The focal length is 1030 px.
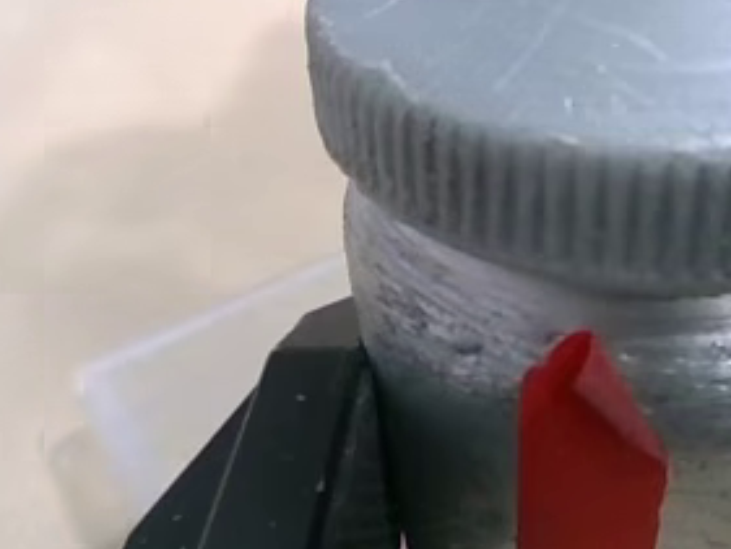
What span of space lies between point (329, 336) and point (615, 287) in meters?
0.031

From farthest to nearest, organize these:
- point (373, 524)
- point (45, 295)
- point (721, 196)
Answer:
point (45, 295) > point (373, 524) > point (721, 196)

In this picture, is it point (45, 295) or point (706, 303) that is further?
point (45, 295)

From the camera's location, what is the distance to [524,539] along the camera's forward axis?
0.067m

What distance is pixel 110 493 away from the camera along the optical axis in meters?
0.268

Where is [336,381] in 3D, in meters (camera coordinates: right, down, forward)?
(-0.002, 0.008, 0.077)

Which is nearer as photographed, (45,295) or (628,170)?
(628,170)

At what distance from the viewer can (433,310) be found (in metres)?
0.067

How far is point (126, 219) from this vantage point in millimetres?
352

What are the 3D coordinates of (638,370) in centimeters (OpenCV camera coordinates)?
(1.6, 0.6, 6.0)

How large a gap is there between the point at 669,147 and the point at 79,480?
9.60 inches

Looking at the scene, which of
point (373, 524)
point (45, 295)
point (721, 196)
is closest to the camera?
point (721, 196)

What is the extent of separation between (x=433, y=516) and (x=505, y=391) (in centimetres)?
1.7

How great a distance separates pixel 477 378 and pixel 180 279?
10.55 inches

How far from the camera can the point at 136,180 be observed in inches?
14.50

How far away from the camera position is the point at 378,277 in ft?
0.234

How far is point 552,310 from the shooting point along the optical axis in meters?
0.061

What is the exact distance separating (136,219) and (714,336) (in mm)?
309

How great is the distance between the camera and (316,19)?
68 mm

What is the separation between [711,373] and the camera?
59 mm

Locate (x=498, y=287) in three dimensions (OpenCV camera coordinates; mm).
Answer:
(8, 1, 62)

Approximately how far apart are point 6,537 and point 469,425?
221 millimetres
